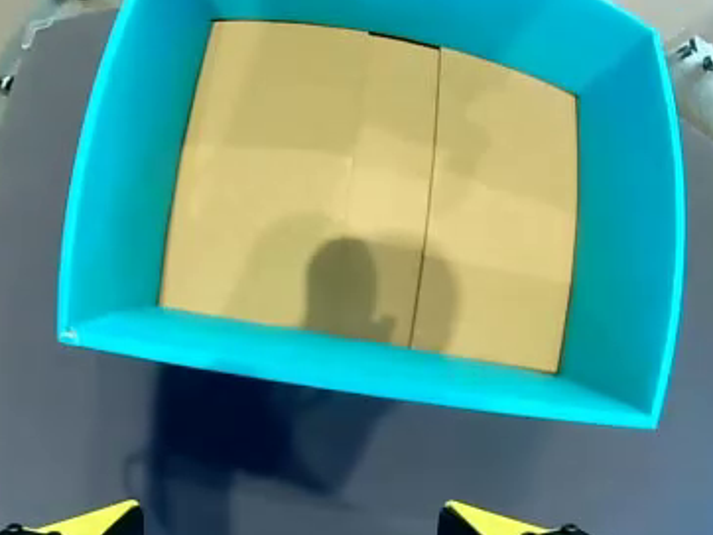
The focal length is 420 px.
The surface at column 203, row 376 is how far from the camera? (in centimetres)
About 32.4 centimetres
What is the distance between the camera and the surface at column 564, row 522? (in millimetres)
About 344 millimetres
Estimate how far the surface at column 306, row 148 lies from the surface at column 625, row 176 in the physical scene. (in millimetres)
About 264 millimetres
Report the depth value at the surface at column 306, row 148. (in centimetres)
About 33.8 centimetres
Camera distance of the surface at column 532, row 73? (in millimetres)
About 353 millimetres
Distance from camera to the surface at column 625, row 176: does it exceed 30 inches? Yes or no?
No
